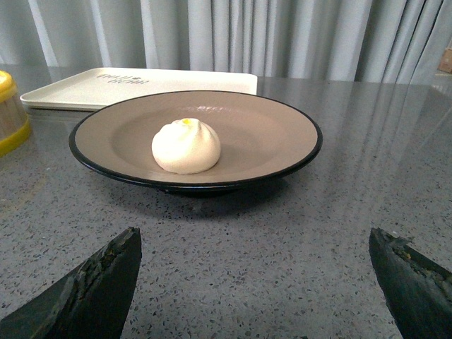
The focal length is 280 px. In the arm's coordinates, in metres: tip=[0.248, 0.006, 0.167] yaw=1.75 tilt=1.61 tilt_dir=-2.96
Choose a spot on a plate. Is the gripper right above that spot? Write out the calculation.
Plate: at (268, 134)
Going straight down, the gripper lands: below the image
Error right in the image: about 0.034 m
Error up in the image: about 0.198 m
Image right, in the arm's axes = (cos(yaw), sin(yaw)) = (cos(1.75), sin(1.75)) = (-0.178, 0.984)
Image up, in the arm's axes = (-sin(yaw), cos(yaw)) = (-0.984, -0.178)
Move = error right * image right + error up * image up = 0.034 * (-0.178, 0.984) + 0.198 * (-0.984, -0.178) = (-0.201, -0.002) m
Goal = tip + move = (0.248, 0.006) + (-0.201, -0.002) = (0.047, 0.004) m
Distance to move = sqrt((-0.201)^2 + (-0.002)^2) = 0.201 m
Lined up (within 0.02 m)? 0.201 >= 0.02, so no
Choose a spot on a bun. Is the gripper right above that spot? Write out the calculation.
Bun: at (186, 146)
Going straight down, the gripper lands: below the image
Error right in the image: about -0.040 m
Error up in the image: about 0.123 m
Image right, in the arm's axes = (cos(yaw), sin(yaw)) = (cos(1.75), sin(1.75)) = (-0.178, 0.984)
Image up, in the arm's axes = (-sin(yaw), cos(yaw)) = (-0.984, -0.178)
Move = error right * image right + error up * image up = -0.040 * (-0.178, 0.984) + 0.123 * (-0.984, -0.178) = (-0.114, -0.061) m
Goal = tip + move = (0.248, 0.006) + (-0.114, -0.061) = (0.134, -0.055) m
Distance to move = sqrt((-0.114)^2 + (-0.061)^2) = 0.129 m
Lined up (within 0.02 m)? 0.129 >= 0.02, so no
